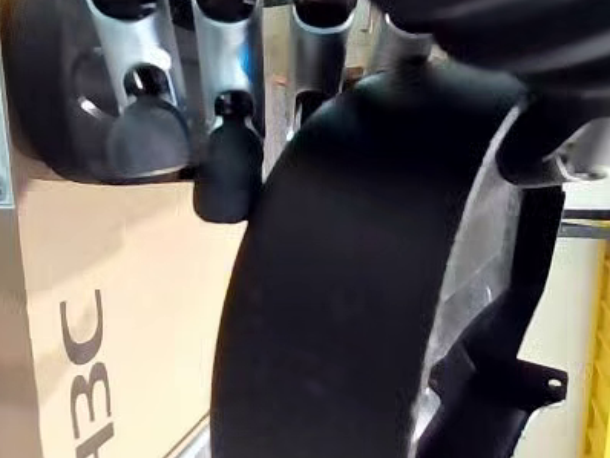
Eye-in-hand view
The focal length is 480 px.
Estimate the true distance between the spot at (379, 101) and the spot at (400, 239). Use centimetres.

The distance is about 3.1 cm.

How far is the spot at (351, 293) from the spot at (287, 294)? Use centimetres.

~1.5 cm

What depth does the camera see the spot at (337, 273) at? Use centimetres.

Estimated at 10.1 cm.

